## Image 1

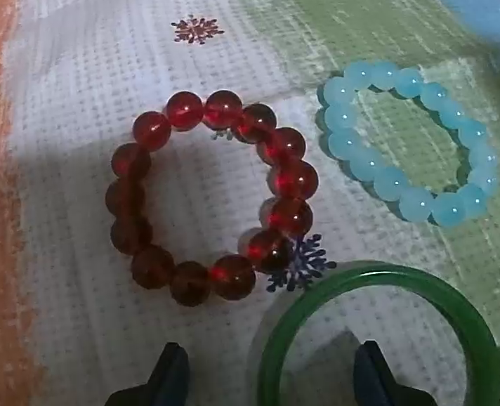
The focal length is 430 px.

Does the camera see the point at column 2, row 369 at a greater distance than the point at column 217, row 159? Nope.
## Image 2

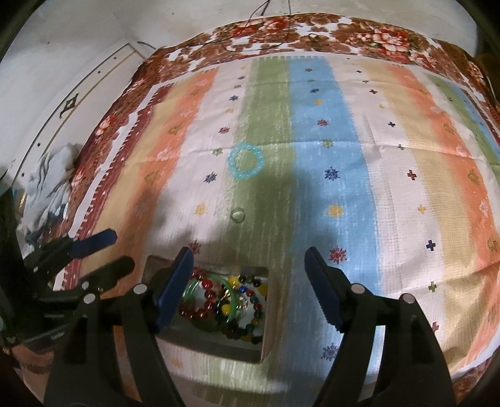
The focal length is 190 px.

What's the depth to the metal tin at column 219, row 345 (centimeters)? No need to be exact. 18 centimetres.
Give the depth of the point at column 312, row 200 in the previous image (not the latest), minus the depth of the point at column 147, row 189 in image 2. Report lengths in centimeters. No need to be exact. -19 centimetres.
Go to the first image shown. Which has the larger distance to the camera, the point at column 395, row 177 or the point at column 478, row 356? The point at column 395, row 177.
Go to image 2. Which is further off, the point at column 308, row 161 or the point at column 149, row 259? The point at column 308, row 161.
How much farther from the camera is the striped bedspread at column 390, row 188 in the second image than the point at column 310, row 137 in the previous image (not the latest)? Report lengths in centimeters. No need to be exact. 7 centimetres.
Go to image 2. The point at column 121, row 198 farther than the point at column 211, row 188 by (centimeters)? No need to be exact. 5 centimetres.
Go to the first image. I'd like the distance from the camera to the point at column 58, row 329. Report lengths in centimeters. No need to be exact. 12 centimetres.
